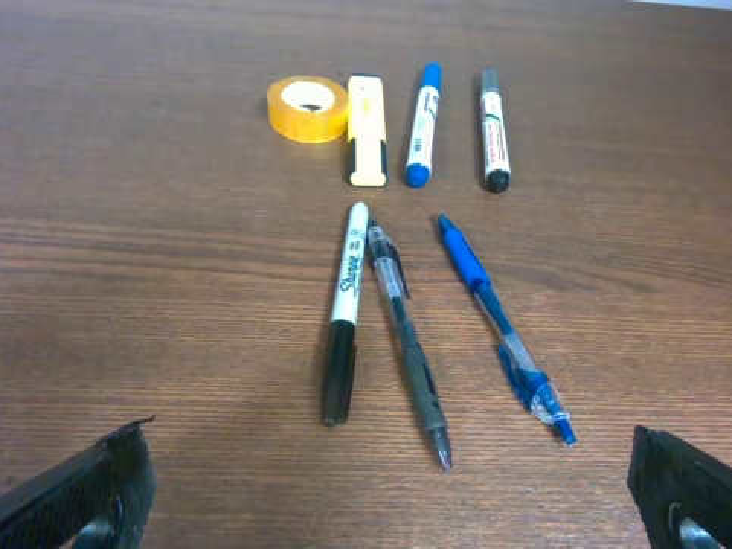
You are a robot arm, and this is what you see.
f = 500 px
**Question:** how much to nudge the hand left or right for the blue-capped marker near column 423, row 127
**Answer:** 16 millimetres right

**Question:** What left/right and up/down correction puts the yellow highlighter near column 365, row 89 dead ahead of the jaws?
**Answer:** 25 millimetres left / 43 millimetres up

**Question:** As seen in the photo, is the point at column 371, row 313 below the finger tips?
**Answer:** no

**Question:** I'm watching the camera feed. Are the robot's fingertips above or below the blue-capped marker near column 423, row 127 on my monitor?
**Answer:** below

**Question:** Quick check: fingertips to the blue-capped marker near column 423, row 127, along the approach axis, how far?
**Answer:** about 276 millimetres

